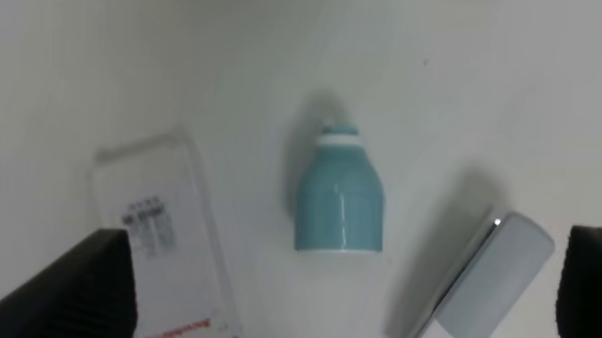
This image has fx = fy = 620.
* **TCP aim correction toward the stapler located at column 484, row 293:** 93 mm right / 178 mm down
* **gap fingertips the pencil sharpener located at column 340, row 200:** 265 mm
